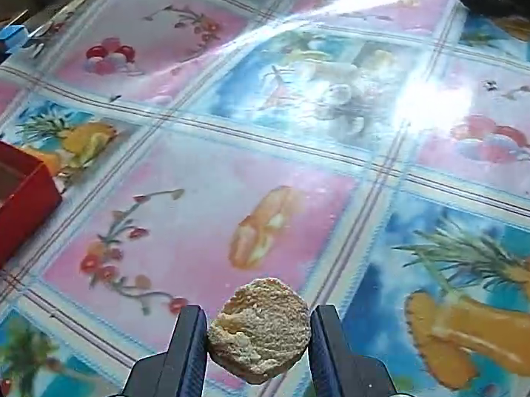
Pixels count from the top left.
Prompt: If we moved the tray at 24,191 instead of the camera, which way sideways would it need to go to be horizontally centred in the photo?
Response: right

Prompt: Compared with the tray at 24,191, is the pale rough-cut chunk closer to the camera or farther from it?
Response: closer

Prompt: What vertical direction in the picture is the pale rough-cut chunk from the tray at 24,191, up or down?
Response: down

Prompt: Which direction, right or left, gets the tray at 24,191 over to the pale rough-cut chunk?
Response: right

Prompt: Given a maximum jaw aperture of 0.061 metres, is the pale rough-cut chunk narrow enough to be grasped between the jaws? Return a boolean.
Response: true

